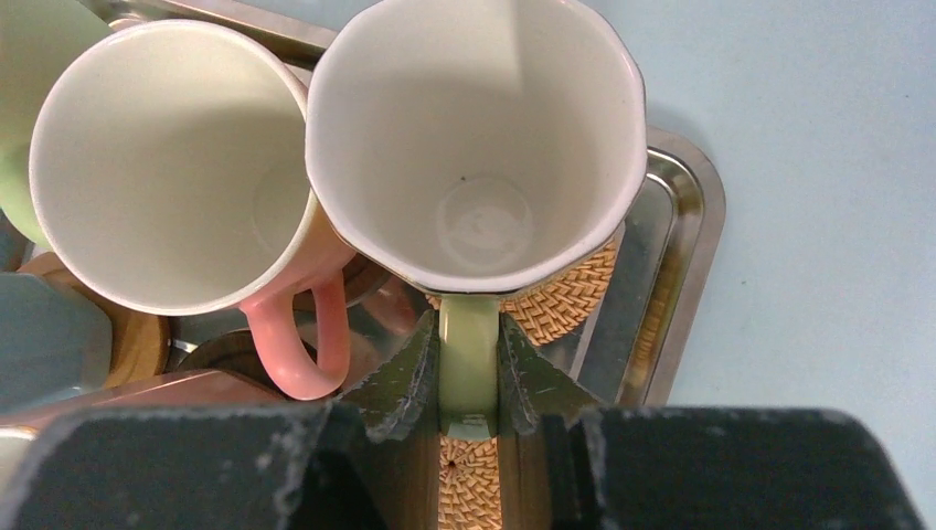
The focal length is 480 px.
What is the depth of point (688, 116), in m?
0.23
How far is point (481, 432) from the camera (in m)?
0.11
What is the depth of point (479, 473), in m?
0.22
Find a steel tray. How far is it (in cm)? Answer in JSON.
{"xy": [618, 353], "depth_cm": 23.3}
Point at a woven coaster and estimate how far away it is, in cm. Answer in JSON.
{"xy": [469, 480], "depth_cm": 21.9}
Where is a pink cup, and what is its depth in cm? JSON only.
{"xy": [187, 226], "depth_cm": 16.9}
